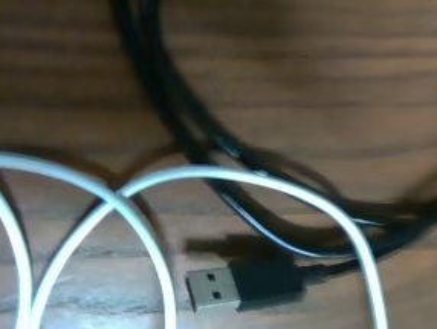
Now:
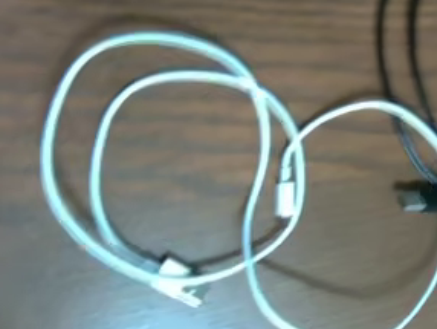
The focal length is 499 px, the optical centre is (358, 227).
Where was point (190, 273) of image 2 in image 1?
out of view
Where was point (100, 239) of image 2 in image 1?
out of view
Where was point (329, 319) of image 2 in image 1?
out of view
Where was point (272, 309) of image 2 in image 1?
out of view
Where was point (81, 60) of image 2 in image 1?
out of view
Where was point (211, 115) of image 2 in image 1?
out of view
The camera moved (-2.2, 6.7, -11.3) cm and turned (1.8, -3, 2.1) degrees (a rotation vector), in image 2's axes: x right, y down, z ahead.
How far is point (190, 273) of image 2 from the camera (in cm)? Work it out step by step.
Match in image 1: out of view, so can't triangulate
Depth by eye ≈ 25.0 cm
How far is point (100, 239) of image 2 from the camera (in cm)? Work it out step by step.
Match in image 1: out of view, so can't triangulate
Depth by eye ≈ 23.2 cm
